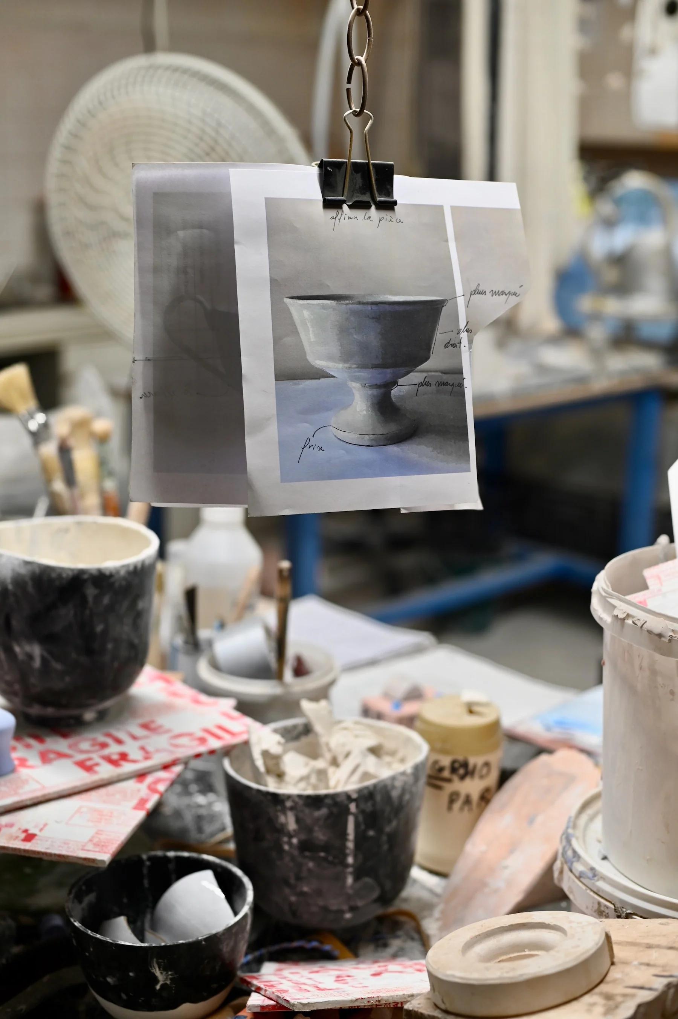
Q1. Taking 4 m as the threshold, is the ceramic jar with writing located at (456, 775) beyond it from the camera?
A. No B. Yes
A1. A

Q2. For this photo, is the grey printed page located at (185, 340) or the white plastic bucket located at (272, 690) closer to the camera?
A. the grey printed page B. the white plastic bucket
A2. A

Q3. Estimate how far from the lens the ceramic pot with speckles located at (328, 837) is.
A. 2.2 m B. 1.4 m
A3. B

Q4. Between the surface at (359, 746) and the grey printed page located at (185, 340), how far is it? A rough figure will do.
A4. 0.4 m

